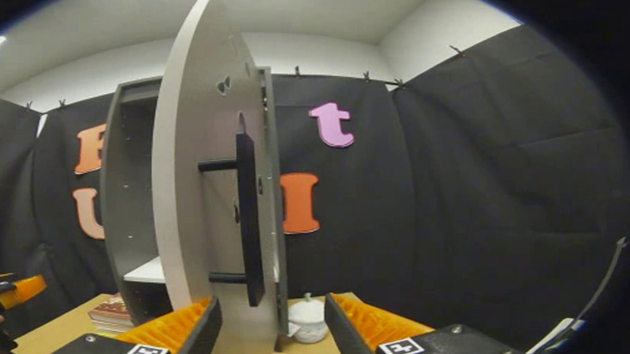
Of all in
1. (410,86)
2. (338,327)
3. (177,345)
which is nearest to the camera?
(177,345)

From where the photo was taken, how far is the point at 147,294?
1.485 feet

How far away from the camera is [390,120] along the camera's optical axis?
3.916ft

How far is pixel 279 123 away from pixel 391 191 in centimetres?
65.6

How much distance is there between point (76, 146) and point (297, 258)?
133.1 cm

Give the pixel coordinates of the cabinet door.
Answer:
(202,215)

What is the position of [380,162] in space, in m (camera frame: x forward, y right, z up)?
(1.142, 0.331, 0.091)

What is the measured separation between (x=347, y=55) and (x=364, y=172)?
3.977 ft

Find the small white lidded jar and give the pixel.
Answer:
[307,318]

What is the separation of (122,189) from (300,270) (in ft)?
2.75

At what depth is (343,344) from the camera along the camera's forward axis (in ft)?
0.31

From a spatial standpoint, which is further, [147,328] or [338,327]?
[338,327]

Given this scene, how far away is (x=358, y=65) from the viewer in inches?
63.10

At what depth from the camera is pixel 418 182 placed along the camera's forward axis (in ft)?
3.66

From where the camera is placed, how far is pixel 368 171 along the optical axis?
1125 mm

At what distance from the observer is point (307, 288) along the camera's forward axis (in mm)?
982

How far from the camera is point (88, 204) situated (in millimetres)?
690

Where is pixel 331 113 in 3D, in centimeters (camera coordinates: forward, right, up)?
(115.1, 9.8, 37.1)

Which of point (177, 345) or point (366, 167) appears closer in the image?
point (177, 345)
